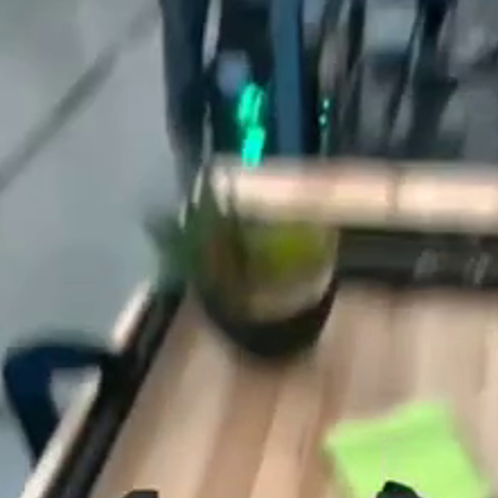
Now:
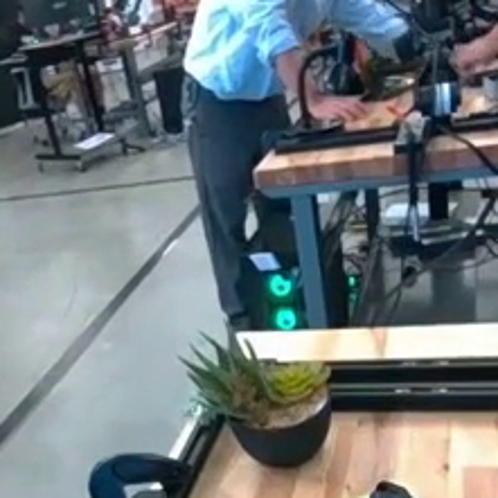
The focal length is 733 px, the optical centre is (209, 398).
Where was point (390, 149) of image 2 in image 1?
out of view
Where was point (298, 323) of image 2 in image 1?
[266, 147]
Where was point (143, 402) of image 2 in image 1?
[91, 228]
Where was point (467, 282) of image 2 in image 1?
[453, 115]
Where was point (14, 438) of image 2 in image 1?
out of view
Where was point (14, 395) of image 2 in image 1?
out of view
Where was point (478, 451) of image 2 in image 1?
out of view
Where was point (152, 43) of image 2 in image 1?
out of view
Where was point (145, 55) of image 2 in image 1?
out of view
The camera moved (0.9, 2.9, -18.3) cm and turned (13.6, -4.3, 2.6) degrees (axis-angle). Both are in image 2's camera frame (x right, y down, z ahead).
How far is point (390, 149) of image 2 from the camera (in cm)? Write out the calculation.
In image 1: out of view, so can't triangulate
Depth ≈ 161.1 cm
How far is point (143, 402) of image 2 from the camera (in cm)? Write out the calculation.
In image 1: (91, 228)
Lens distortion: small
Corrected for the turn = (91, 228) rotated by (-13.6, 4.3, -2.6) degrees = (146, 410)
Shift in y = 410 − 402 = 8 px, too small to triangulate
Depth ≈ 255.3 cm
